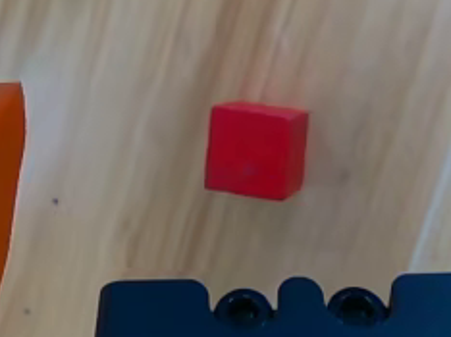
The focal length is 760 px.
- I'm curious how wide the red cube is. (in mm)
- Around 45 millimetres across.
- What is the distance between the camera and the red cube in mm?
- It's 352 millimetres away.
